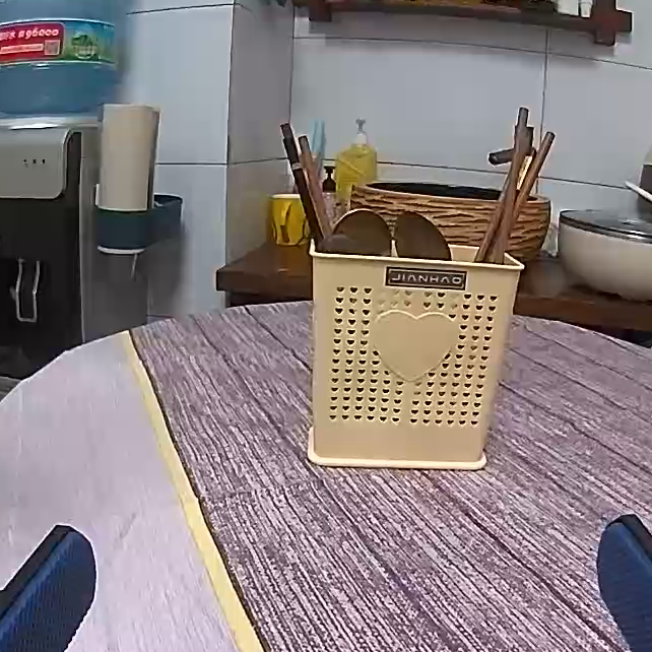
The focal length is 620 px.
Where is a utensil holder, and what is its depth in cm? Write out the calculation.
Location: (406, 336)
Edge pixels: (313, 355), (503, 358)
Apparent size = √((503 - 313)² + (358 - 355)²) = 190 px
Actual size ≈ 13.1 cm
Distance = focal length · actual size / apparent size = 620 · 13.1 / 190 = 42.7 cm
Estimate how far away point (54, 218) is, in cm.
85.4
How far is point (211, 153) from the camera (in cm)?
107.3
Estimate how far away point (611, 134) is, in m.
1.299
